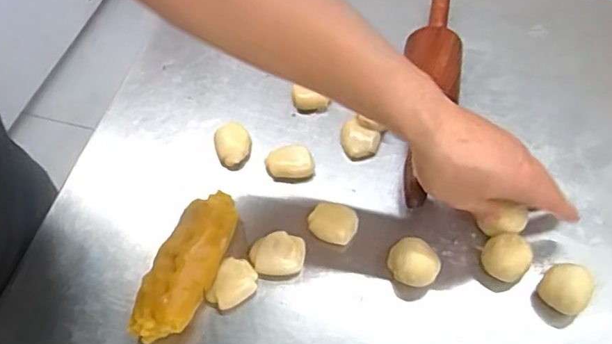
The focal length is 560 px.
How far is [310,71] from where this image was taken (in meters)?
0.407

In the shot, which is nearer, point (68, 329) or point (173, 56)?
point (68, 329)

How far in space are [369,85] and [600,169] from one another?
11.55 inches

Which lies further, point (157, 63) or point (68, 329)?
point (157, 63)

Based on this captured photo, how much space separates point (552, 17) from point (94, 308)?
59.1 centimetres

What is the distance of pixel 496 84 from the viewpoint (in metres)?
0.607

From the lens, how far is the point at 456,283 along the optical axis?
0.500m

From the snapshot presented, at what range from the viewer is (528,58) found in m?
0.624

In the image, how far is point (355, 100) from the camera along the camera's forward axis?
1.372 ft

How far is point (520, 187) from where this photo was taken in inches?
17.04

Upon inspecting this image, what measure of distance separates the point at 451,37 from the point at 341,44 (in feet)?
0.750

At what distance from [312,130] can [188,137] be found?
13.4 cm

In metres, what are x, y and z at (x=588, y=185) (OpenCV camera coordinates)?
(0.276, 0.014, 0.542)

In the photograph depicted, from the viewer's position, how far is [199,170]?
23.00 inches

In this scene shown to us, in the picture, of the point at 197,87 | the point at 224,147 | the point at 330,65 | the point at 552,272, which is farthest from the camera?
the point at 197,87

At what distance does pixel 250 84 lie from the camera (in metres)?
0.634

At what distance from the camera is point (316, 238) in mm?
525

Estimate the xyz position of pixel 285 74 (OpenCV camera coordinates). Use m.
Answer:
(-0.015, -0.073, 0.419)

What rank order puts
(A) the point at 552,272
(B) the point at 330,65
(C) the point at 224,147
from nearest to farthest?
(B) the point at 330,65 < (A) the point at 552,272 < (C) the point at 224,147

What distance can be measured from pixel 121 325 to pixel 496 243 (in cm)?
33.4

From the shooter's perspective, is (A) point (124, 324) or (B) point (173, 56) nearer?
(A) point (124, 324)

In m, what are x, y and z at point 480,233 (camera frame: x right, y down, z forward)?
(0.162, 0.057, 0.517)

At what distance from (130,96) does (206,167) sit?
13.0 centimetres
